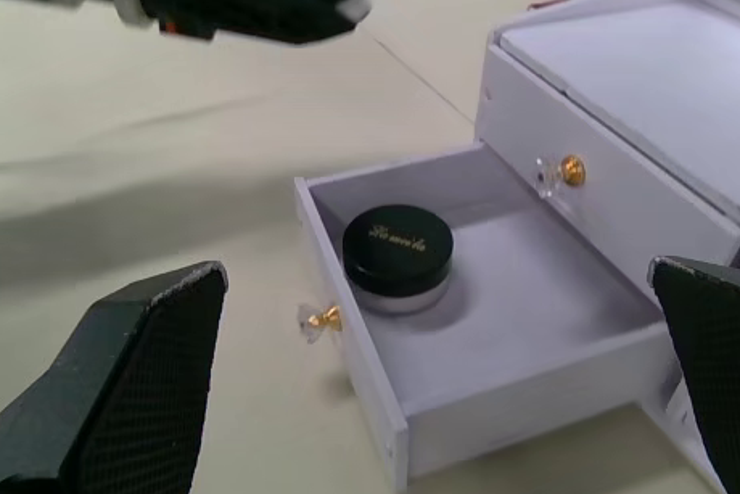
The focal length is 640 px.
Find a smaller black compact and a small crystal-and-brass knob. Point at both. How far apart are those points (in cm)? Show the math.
Smaller black compact: pixel (396, 248), depth: about 30.2 cm
Small crystal-and-brass knob: pixel (314, 321), depth: about 28.1 cm
Difference across the image: about 4.8 cm
Depth difference = 30.2 - 28.1 = 2.1 cm
Distance = sqrt(difference across the image^2 + depth difference^2) = sqrt(4.8^2 + 2.1^2) = 5.2 cm
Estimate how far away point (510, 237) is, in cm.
34.9
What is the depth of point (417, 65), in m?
0.541
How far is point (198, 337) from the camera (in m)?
0.087
